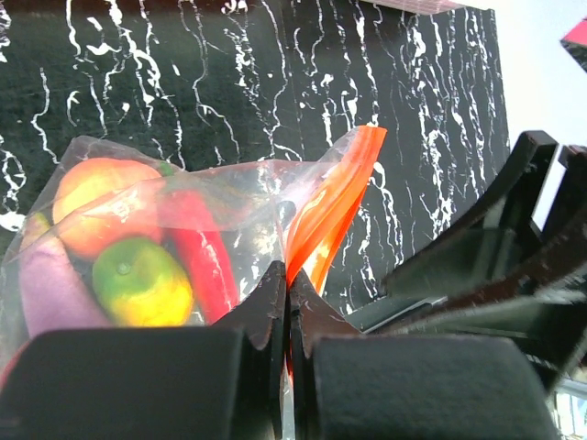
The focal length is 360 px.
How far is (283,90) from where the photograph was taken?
393 mm

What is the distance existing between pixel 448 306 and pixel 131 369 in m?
0.164

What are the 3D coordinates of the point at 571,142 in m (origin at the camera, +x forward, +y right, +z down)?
(0.655, 0.513, -0.150)

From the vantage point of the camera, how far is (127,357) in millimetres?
32

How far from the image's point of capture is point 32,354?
0.033 metres

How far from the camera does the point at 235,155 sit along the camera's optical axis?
1.176ft

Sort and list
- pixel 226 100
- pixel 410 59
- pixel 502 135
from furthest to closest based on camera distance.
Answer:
1. pixel 502 135
2. pixel 410 59
3. pixel 226 100

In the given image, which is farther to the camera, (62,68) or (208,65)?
(208,65)

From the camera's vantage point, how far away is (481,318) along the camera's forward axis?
15.8 centimetres

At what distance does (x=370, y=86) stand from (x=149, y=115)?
0.957 feet

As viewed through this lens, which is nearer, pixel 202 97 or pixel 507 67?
pixel 202 97

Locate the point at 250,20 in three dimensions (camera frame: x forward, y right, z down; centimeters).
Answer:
(37.1, -4.6, -21.2)

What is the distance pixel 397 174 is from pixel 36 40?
0.419 meters

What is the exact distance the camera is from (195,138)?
33.5cm

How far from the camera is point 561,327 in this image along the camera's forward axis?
0.153 m

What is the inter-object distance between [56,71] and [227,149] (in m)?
0.150

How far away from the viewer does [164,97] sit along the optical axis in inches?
12.55

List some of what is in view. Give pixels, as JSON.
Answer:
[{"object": "orange fruit", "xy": [96, 201]}]
